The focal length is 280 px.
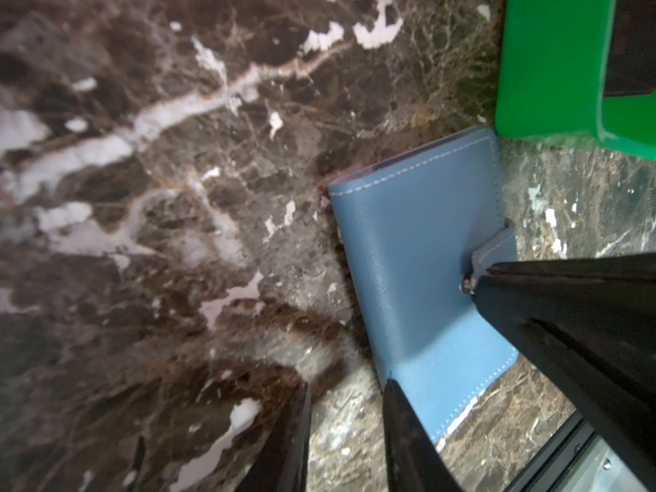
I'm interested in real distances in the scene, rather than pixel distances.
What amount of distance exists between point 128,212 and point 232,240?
25 mm

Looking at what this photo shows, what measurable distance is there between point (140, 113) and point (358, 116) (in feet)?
0.202

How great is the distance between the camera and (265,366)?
9.2 cm

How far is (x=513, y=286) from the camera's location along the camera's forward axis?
0.277 ft

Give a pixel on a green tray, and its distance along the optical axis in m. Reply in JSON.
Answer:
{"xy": [550, 68], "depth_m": 0.094}

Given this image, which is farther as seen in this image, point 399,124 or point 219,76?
point 399,124

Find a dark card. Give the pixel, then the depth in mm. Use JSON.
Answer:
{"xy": [644, 42], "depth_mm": 96}

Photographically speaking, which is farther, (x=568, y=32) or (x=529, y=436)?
(x=529, y=436)

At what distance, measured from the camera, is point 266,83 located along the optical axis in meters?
0.078

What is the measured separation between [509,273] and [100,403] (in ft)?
0.400

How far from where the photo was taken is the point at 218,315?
83 mm

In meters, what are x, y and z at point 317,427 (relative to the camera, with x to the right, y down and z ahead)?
(-0.004, 0.063, 0.105)

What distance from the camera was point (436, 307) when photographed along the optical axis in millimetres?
100

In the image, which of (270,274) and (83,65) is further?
(270,274)

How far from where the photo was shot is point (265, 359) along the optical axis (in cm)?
9.2

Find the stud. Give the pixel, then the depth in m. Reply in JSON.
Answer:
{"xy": [465, 288], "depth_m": 0.104}

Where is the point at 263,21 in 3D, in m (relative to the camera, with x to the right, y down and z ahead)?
(-0.018, -0.058, 0.076)

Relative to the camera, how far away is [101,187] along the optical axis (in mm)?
67

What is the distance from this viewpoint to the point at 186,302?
79 mm

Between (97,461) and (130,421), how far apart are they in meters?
0.011
